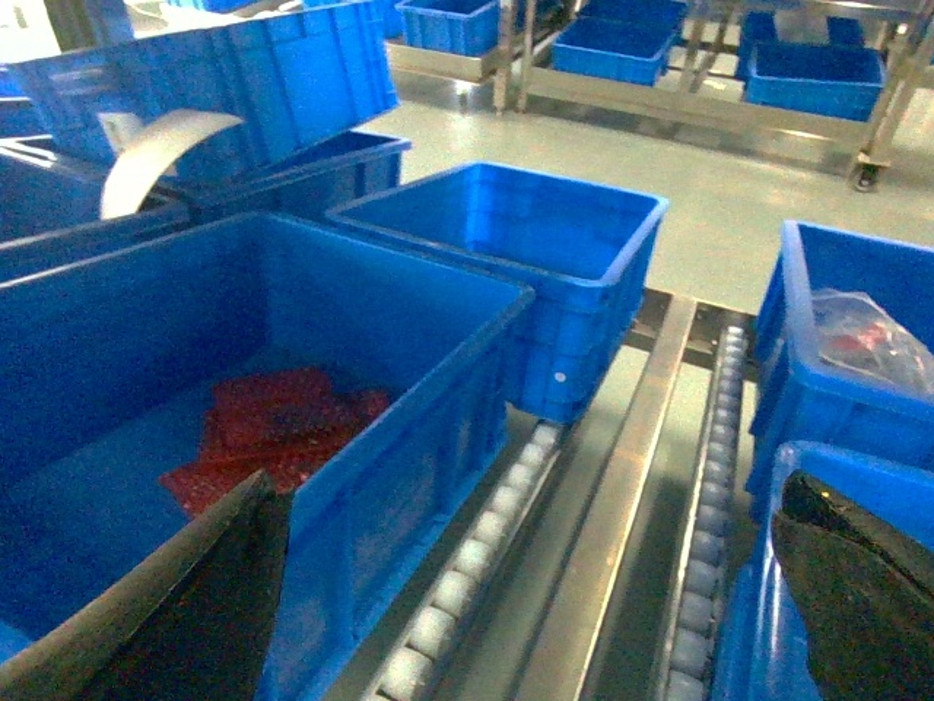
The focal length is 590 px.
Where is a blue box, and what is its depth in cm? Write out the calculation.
Position in the image: (307, 73)
Endpoints: (52, 134), (388, 71)
Apparent span = sqrt((388 - 52)^2 + (134 - 71)^2) = 342 px
Physical span: about 46.7 cm
Distance = focal length * physical span / apparent span = 590 * 46.7 / 342 = 80.6 cm
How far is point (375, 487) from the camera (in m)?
0.339
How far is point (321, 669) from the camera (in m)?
0.349
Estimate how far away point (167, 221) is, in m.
0.604
